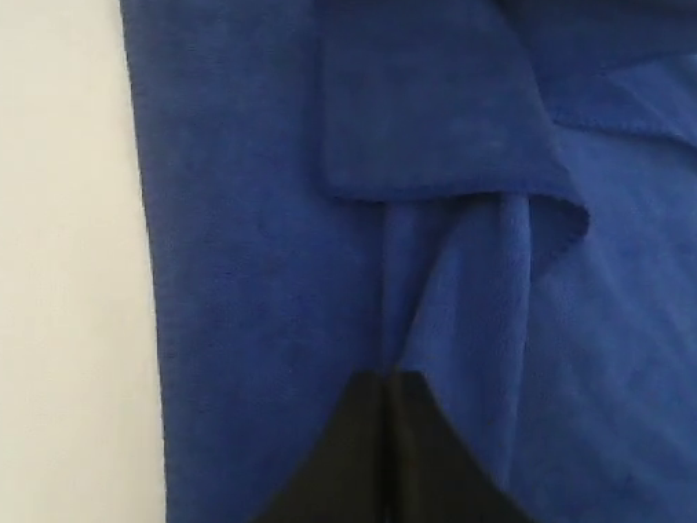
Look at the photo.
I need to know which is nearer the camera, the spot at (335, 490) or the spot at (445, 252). the spot at (335, 490)
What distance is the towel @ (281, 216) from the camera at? 0.242 m
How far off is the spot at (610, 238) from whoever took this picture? 0.285 m
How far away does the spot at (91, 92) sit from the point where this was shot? 0.251 m
